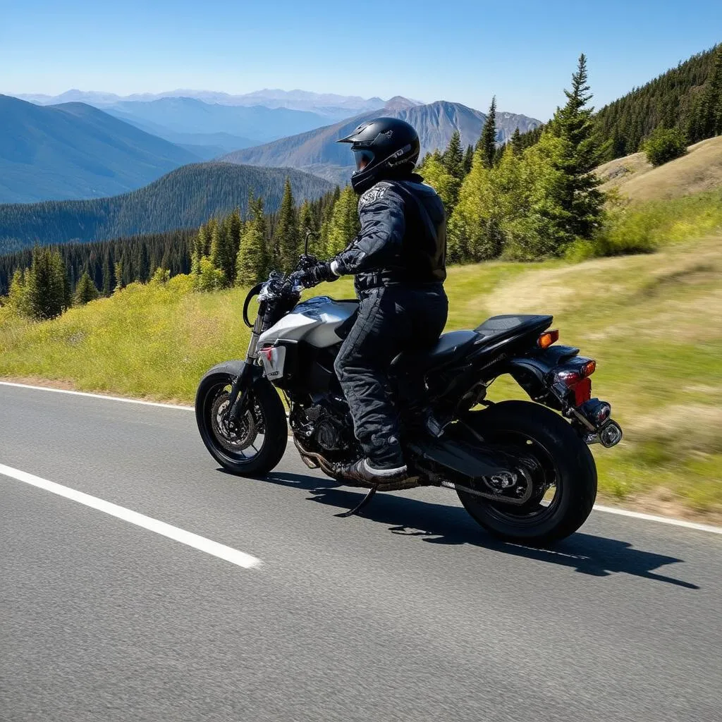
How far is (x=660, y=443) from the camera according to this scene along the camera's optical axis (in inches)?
251

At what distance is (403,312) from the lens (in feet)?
14.0

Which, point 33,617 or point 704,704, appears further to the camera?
point 33,617

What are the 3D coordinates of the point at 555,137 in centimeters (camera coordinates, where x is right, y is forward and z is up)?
(1029, 3856, 1178)

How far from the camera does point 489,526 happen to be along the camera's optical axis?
14.4ft

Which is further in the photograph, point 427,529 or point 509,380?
point 509,380

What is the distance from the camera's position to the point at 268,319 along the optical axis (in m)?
5.31

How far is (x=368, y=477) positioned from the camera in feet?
14.7

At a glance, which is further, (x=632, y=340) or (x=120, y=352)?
(x=120, y=352)

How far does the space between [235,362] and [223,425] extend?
1.71 ft

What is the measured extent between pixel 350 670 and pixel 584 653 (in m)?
0.99

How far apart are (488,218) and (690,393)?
2012 inches

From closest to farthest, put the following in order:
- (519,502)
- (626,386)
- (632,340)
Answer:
(519,502)
(626,386)
(632,340)

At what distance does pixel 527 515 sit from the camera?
167 inches

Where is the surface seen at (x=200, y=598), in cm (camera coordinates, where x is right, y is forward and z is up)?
(-78, 355, -115)

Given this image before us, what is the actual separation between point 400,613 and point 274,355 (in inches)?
85.9

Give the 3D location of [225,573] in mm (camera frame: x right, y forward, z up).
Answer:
(-714, 3861, -1123)

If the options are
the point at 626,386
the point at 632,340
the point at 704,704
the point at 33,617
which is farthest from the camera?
the point at 632,340

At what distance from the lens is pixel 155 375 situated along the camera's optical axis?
1078 centimetres

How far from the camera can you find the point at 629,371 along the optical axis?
8812 mm

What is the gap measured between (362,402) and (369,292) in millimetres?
669

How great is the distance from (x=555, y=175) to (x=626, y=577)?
3440 cm

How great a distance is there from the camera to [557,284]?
14.3 m
